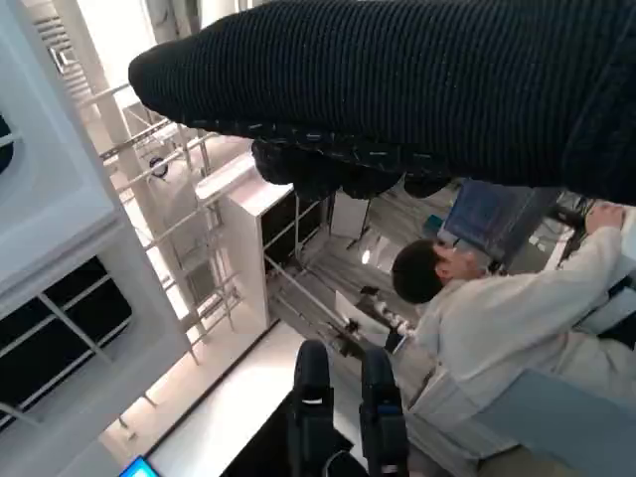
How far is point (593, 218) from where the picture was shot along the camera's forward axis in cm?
122.4

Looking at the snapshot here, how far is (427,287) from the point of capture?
1.280 meters

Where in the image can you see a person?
(497, 318)

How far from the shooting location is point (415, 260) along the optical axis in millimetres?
1290

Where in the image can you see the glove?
[417, 89]
